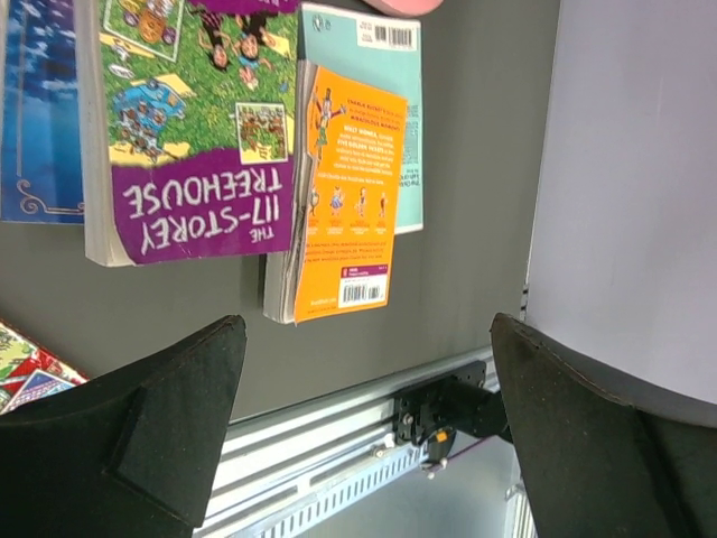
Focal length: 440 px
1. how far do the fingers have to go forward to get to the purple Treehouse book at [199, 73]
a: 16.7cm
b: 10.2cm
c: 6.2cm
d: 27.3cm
a
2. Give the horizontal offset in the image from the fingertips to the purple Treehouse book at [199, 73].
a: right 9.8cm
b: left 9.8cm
b
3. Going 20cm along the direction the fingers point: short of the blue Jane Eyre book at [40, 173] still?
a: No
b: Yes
a
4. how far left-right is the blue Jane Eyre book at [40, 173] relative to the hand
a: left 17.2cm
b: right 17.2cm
a
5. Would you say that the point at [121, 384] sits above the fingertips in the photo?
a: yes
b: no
b
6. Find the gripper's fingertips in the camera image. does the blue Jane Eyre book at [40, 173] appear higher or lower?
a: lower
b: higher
b
